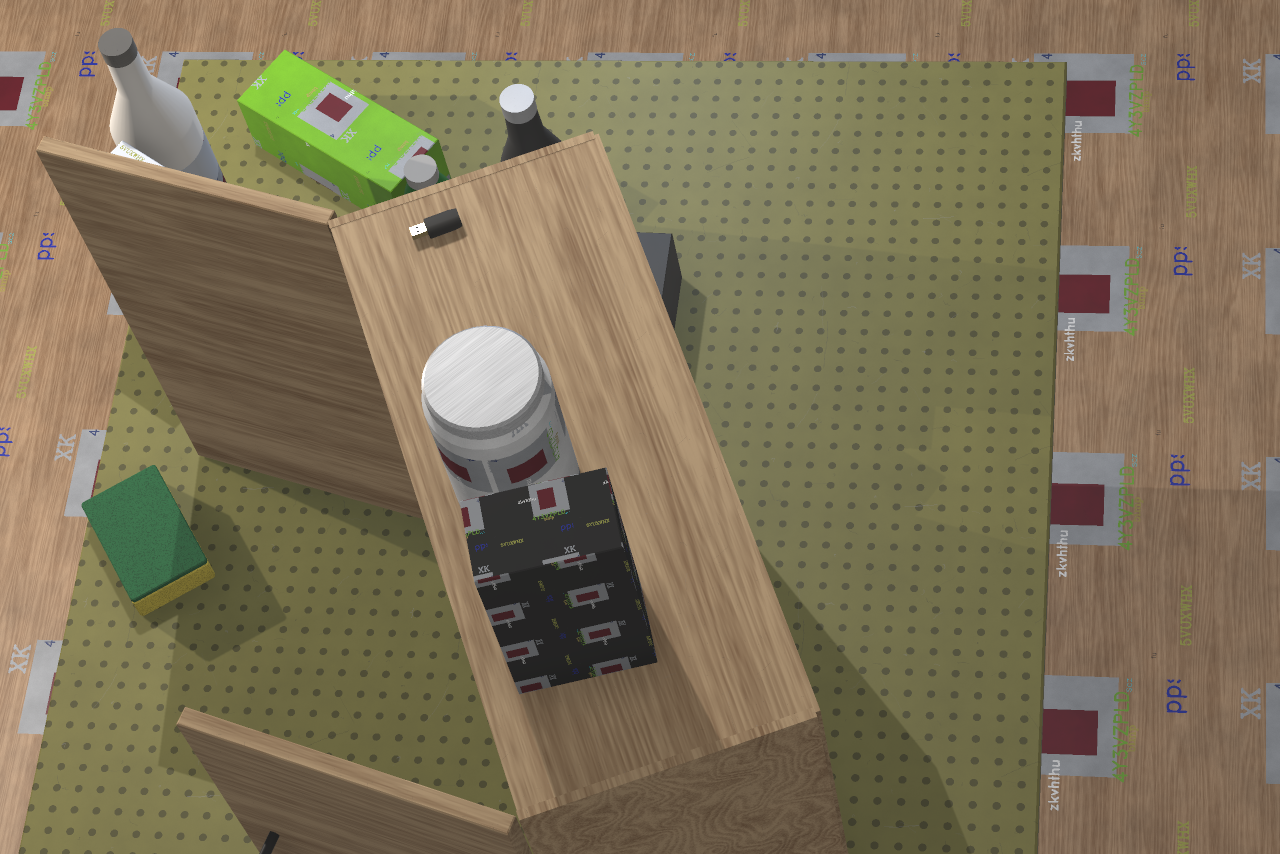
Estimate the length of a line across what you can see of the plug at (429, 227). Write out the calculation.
Physical span ≈ 3.7 cm
Edges: (411, 234), (459, 217)
Apparent span = sqrt((459 - 411)^2 + (234 - 217)^2) = 51 px
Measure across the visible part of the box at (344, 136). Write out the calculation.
Physical span ≈ 9.4 cm
Edges: (318, 182), (367, 98)
Apparent span = sqrt((367 - 318)^2 + (182 - 98)^2) = 97 px
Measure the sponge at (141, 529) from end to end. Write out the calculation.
Physical span ≈ 11.9 cm
Edges: (117, 484), (178, 596)
Apparent span = sqrt((178 - 117)^2 + (596 - 484)^2) = 128 px
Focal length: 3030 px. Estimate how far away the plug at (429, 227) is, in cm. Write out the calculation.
Depth = focal length * physical span / apparent span = 3030 * 3.7 / 51 = 219.8 cm
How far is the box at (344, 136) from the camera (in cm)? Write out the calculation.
Depth = focal length * physical span / apparent span = 3030 * 9.4 / 97 = 293.6 cm
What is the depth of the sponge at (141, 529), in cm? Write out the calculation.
Depth = focal length * physical span / apparent span = 3030 * 11.9 / 128 = 281.7 cm
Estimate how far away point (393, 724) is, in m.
2.58
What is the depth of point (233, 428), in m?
2.65
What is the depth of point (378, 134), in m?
2.79
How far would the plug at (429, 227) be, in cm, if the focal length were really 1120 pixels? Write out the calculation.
Depth = focal length * physical span / apparent span = 1120 * 3.7 / 51 = 81.3 cm
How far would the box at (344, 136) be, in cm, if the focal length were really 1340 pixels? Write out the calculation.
Depth = focal length * physical span / apparent span = 1340 * 9.4 / 97 = 129.9 cm
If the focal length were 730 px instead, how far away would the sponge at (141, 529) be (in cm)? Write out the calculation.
Depth = focal length * physical span / apparent span = 730 * 11.9 / 128 = 67.9 cm
